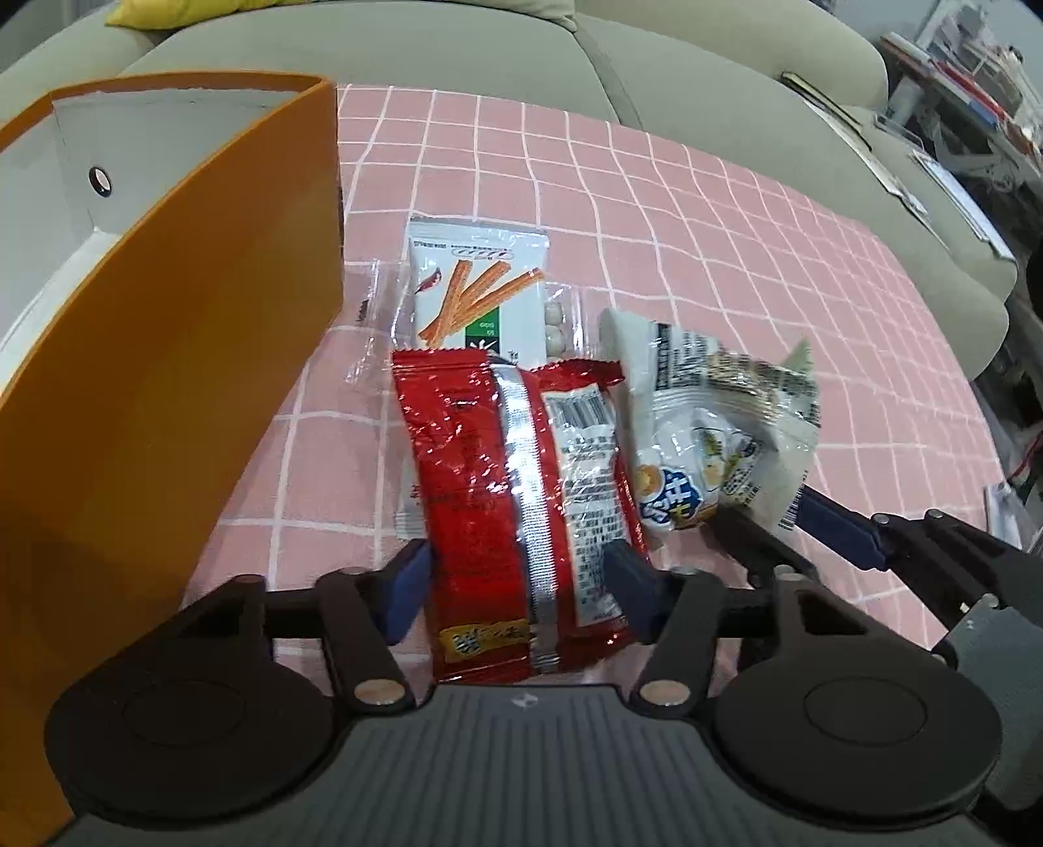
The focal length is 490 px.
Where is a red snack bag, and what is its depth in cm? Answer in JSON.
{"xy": [519, 466], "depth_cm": 15.9}
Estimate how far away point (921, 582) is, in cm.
13.0
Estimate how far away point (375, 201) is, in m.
0.258
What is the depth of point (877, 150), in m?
0.736
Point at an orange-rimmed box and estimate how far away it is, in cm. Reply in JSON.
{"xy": [171, 262], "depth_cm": 9.1}
